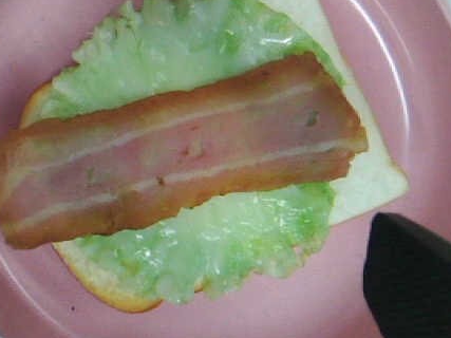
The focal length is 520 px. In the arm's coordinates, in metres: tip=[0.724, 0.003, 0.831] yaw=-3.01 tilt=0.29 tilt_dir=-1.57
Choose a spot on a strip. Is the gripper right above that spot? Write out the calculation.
Strip: at (105, 171)
Spot straight below the gripper: (149, 205)
Gap right in the image: about -0.014 m
Gap up in the image: about 0.011 m
Image right, in the arm's axes = (cos(yaw), sin(yaw)) = (cos(-3.01), sin(-3.01)) = (-0.991, -0.131)
Image up, in the arm's axes = (-sin(yaw), cos(yaw)) = (0.131, -0.991)
Move = gap right * image right + gap up * image up = -0.014 * (-0.991, -0.131) + 0.011 * (0.131, -0.991) = (0.015, -0.009) m
Goal = tip + move = (0.724, 0.003) + (0.015, -0.009) = (0.739, -0.006) m
Distance to move = sqrt(0.015^2 + (-0.009)^2) = 0.017 m
Lined up (within 0.02 m)? 0.017 < 0.02, so yes
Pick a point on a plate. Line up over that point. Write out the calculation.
Plate: at (300, 334)
Spot straight below the gripper: (149, 205)
Gap right in the image: about 0.067 m
Gap up in the image: about -0.065 m
Image right, in the arm's axes = (cos(yaw), sin(yaw)) = (cos(-3.01), sin(-3.01)) = (-0.991, -0.131)
Image up, in the arm's axes = (-sin(yaw), cos(yaw)) = (0.131, -0.991)
Move = gap right * image right + gap up * image up = 0.067 * (-0.991, -0.131) + (-0.065) * (0.131, -0.991) = (-0.075, 0.056) m
Goal = tip + move = (0.724, 0.003) + (-0.075, 0.056) = (0.649, 0.059) m
Distance to move = sqrt((-0.075)^2 + 0.056^2) = 0.094 m
Lined up to begin with (within 0.02 m)? 0.094 >= 0.02, so no
